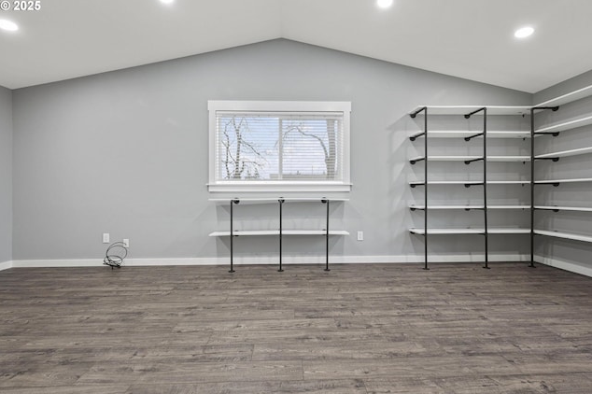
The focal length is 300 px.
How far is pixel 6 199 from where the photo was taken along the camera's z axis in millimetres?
3830

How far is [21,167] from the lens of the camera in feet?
12.8

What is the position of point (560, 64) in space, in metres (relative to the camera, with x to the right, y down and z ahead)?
(3.02, -1.51, 3.39)

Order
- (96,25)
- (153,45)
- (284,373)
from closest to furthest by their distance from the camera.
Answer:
(284,373)
(96,25)
(153,45)

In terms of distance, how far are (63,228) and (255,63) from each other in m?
3.35

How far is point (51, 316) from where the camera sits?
2.37 m

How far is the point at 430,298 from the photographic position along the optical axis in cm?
274

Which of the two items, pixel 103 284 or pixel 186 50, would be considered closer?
pixel 103 284

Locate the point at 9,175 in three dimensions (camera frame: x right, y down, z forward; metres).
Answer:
(-3.70, -0.27, 3.87)

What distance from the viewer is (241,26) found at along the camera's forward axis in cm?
358

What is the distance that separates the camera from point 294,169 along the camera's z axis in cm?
411

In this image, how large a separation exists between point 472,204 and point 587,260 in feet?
4.28

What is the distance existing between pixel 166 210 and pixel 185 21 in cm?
228

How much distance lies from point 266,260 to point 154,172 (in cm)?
190

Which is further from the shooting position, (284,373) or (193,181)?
(193,181)

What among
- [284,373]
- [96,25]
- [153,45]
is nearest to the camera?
[284,373]

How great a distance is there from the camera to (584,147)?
11.4 ft

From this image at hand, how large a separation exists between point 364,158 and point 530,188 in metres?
2.27

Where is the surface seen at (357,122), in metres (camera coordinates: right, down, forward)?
(0.84, -1.01, 4.08)

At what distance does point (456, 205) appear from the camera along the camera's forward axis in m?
4.11

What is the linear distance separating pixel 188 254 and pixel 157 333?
6.61ft

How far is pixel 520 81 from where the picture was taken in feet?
12.8
